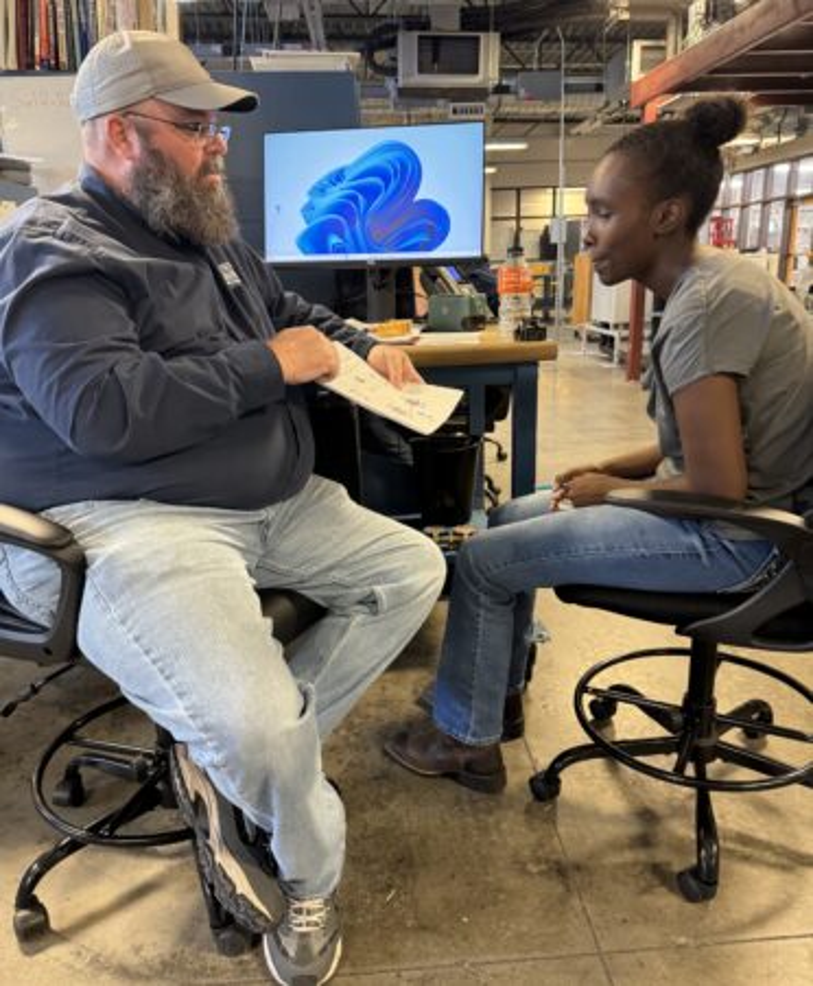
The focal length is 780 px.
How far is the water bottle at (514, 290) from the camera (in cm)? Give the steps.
Edge pixels: (510, 247), (515, 330)
True size ≈ 22.8 cm
Size in pixels = √((515 − 510)² + (330 − 247)²) = 83 px
Depth = focal length × true size / size in pixels = 780 × 22.8 / 83 = 214.3 cm
